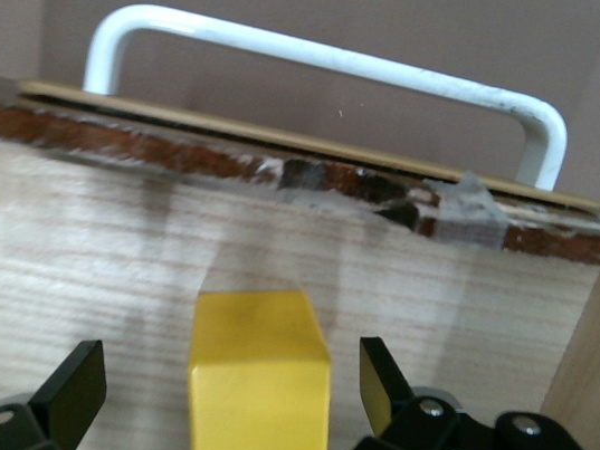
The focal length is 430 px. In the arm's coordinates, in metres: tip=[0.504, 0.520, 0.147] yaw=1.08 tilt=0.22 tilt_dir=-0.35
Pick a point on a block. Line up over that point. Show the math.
Block: at (259, 372)
Spot straight below the gripper: (233, 346)
Error right in the picture ≈ 0.009 m
Error up in the picture ≈ 0.008 m (as if seen from straight overhead; perspective puts the point's pixel below the landing spot)
Picture right, in the arm's axes = (cos(yaw), sin(yaw)) = (cos(1.08), sin(1.08)) = (0.471, 0.882)
Picture up, in the arm's axes = (-sin(yaw), cos(yaw)) = (-0.882, 0.471)
Move = error right × picture right + error up × picture up = 0.009 × (0.471, 0.882) + 0.008 × (-0.882, 0.471) = (-0.003, 0.012) m
Goal = tip + move = (0.504, 0.520) + (-0.003, 0.012) = (0.501, 0.532) m
Distance to move = √((-0.003)² + 0.012²) = 0.012 m
Lined up to begin with (within 0.02 m)? 0.012 < 0.02, so yes
